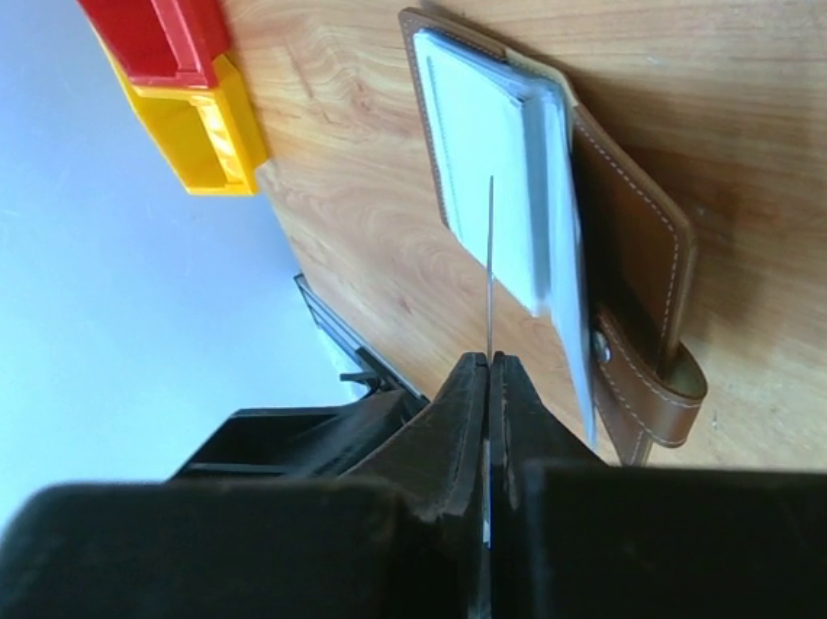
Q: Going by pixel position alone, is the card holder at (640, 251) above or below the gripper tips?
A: above
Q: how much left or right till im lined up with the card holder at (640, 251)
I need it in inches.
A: 1.8 in right
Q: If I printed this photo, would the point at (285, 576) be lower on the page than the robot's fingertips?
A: yes
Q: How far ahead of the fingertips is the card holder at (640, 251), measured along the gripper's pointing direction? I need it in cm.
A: 2.8 cm
